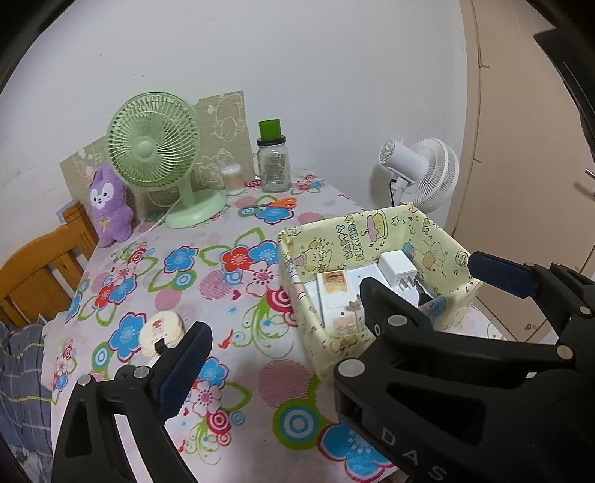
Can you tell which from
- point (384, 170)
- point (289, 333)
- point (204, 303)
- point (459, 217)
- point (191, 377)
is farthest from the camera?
point (459, 217)

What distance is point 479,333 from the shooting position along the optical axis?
8.53 inches

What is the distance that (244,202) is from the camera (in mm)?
556

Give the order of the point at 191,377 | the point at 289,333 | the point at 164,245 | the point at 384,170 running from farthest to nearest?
the point at 384,170
the point at 164,245
the point at 289,333
the point at 191,377

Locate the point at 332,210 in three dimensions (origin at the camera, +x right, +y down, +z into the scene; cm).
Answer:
(7.5, -6.6, 48.8)

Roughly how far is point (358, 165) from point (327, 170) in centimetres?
13.0

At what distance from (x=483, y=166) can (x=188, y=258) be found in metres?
1.24

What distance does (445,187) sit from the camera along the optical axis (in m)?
0.59

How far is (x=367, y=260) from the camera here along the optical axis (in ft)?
1.03

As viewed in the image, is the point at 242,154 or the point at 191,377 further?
the point at 242,154

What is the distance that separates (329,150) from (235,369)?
2.278 feet

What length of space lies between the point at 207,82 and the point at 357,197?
0.67 meters

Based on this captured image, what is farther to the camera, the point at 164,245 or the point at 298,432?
the point at 164,245

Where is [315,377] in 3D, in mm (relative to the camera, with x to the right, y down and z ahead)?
(19, 143, 214)

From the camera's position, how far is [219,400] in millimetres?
195

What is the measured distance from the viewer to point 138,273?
0.38 m

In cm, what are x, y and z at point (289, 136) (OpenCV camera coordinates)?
(-2.5, -32.2, 65.3)

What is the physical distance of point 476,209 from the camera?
92.4 centimetres

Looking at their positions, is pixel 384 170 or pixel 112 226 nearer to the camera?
pixel 112 226

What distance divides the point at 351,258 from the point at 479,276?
19.2cm

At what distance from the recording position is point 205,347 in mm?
96

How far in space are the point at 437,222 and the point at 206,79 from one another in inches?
50.28

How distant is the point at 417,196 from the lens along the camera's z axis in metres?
0.68
